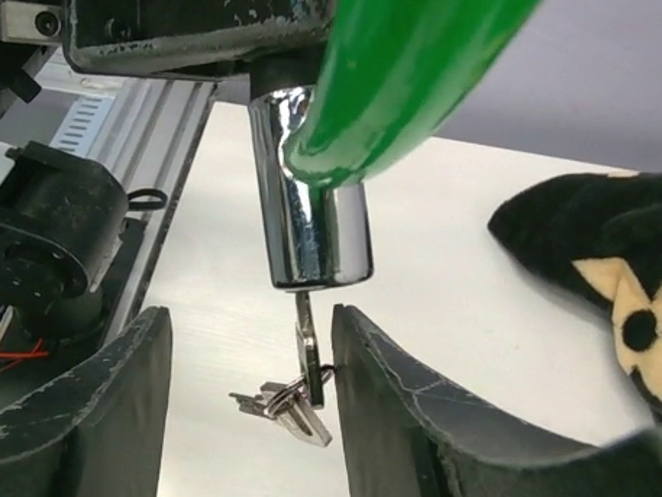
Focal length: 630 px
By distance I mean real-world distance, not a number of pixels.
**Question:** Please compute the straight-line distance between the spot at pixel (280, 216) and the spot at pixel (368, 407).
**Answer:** They're about 3.9 centimetres apart.

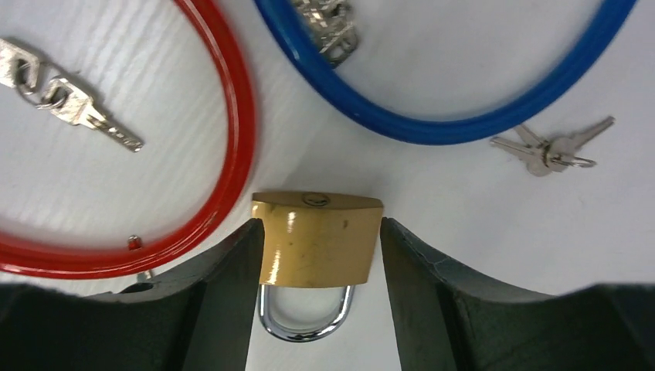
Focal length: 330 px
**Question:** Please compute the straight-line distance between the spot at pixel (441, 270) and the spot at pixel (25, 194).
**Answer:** They're about 18.8 centimetres apart.

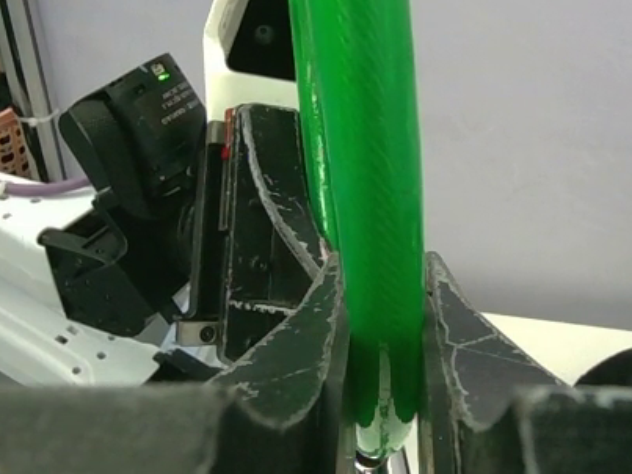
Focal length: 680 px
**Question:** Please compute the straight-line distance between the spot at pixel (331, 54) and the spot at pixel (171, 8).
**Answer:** They're about 63.0 centimetres apart.

